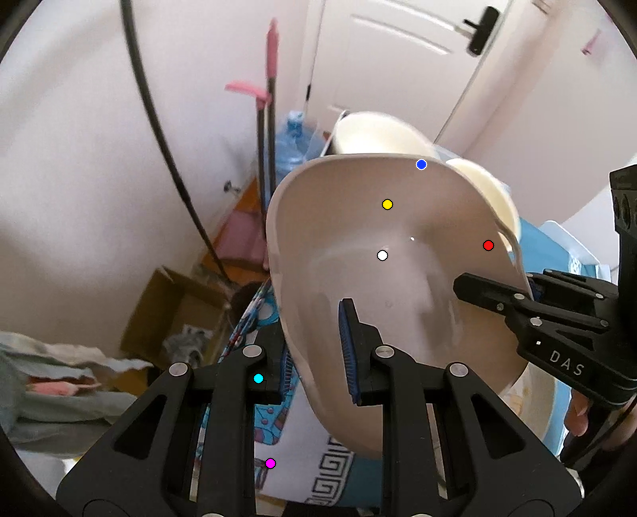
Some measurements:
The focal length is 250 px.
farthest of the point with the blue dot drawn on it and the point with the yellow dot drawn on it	the point with the yellow dot drawn on it
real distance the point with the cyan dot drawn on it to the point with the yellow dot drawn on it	13cm
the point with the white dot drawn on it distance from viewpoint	17cm
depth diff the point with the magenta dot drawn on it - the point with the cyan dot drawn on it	6cm
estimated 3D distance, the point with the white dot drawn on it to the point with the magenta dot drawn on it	19cm
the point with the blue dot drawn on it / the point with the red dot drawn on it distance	8cm
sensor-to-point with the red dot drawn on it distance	15cm
